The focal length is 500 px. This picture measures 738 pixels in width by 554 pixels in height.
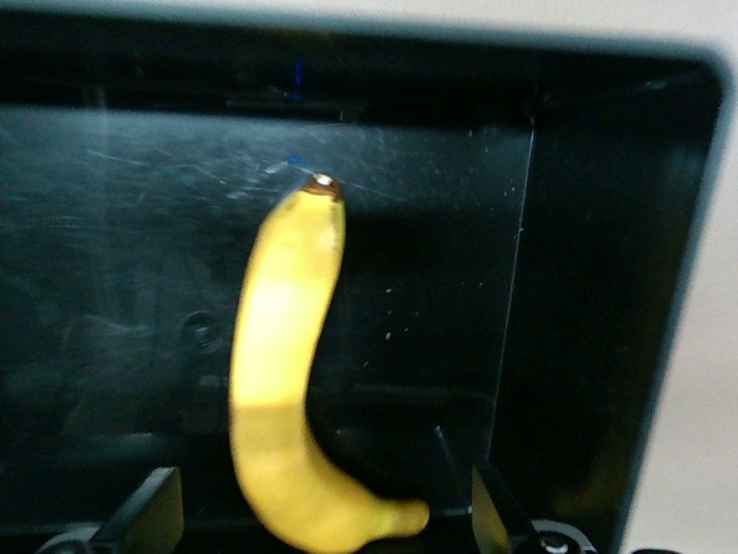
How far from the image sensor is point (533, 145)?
227 mm

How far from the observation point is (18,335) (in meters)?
0.222

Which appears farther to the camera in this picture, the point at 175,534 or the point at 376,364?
the point at 376,364

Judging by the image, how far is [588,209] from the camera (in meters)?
0.193

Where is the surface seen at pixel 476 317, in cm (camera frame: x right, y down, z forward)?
(5.4, 2.1, 24.8)

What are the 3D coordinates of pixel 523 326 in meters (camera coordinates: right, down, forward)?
(0.074, 0.024, 0.238)

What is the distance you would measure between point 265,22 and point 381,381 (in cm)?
17.9

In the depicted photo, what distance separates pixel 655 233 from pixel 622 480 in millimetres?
90

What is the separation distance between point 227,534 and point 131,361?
0.106 m

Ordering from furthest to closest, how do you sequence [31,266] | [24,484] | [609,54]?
[24,484] → [31,266] → [609,54]

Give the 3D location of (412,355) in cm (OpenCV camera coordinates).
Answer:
(2.2, 3.9, 24.9)

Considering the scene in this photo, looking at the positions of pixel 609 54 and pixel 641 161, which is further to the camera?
pixel 641 161

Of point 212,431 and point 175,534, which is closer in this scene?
point 175,534

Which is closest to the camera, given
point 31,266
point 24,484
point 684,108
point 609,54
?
point 609,54

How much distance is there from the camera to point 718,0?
0.612 feet

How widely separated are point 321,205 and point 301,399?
8.4 cm

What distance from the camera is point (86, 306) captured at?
0.222 metres

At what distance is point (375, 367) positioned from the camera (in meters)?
0.248

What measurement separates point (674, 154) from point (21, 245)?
0.254m

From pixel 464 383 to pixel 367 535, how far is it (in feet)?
0.302

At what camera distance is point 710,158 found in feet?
0.478

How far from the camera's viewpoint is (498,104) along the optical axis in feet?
0.714

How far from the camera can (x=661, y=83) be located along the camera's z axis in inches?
6.34
